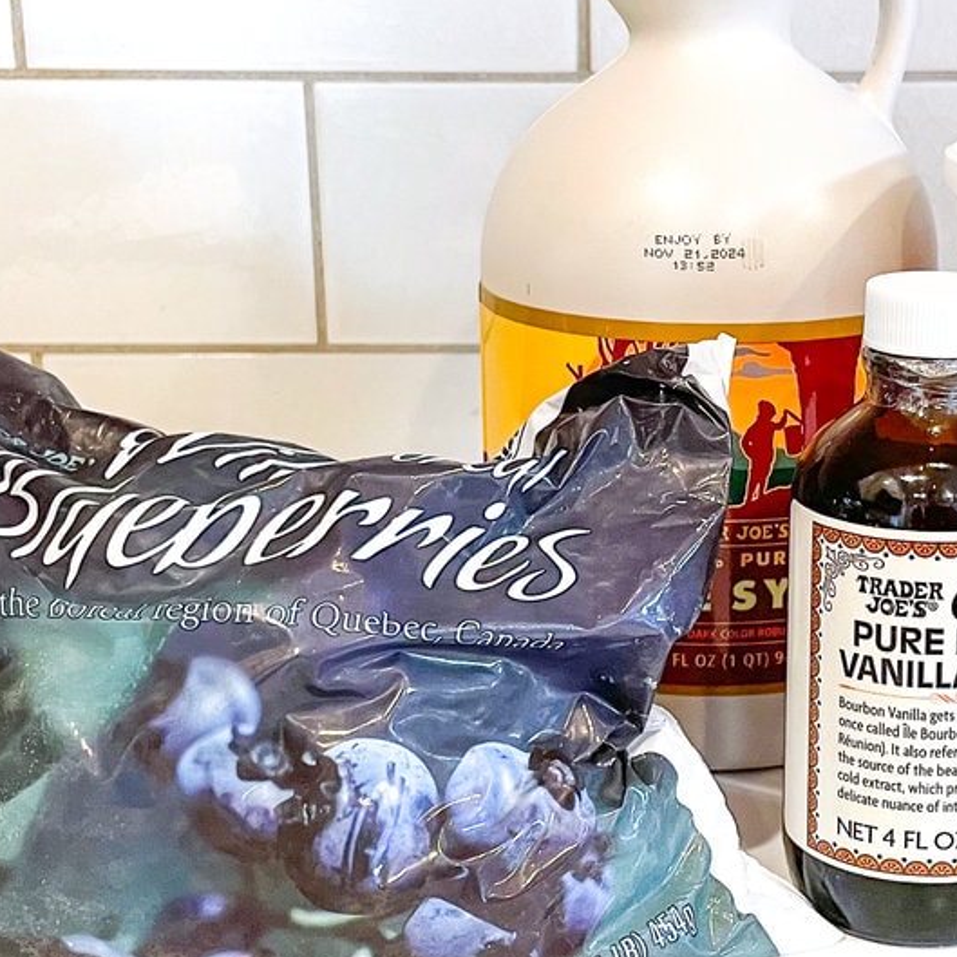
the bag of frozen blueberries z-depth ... 19 inches
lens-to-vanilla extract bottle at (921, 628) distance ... 20 inches
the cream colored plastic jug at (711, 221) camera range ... 21 inches
